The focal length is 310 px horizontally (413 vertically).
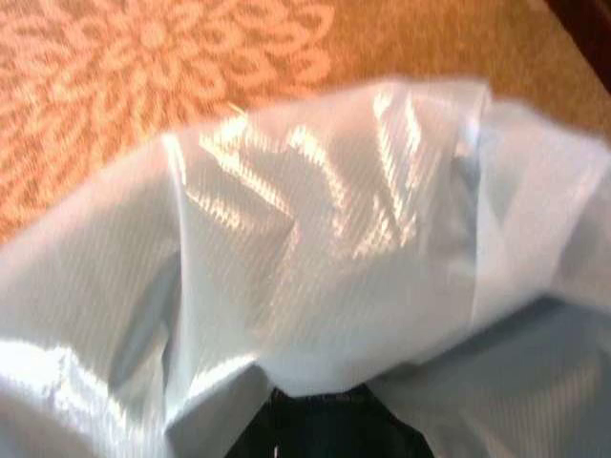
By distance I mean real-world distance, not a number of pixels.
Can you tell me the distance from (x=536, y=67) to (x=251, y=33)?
35.6 centimetres

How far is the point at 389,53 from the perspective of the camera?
389 mm

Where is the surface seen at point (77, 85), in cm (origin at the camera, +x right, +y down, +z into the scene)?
(-29.4, -13.9, 39.0)

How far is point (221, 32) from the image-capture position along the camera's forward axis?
0.404 m

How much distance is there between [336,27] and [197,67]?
0.183m

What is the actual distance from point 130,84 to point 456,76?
1.326 ft

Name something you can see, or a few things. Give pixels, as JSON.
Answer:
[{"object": "bin", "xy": [325, 429]}]

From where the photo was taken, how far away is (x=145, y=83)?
38.8cm

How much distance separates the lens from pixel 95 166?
0.362 metres

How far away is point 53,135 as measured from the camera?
0.375m

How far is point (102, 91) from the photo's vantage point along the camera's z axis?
0.387 metres

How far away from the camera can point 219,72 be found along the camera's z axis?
389 mm

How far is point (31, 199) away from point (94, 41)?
0.172 metres

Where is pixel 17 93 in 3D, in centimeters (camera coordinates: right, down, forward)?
(-36.9, -13.0, 38.9)

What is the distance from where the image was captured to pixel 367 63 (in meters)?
0.387
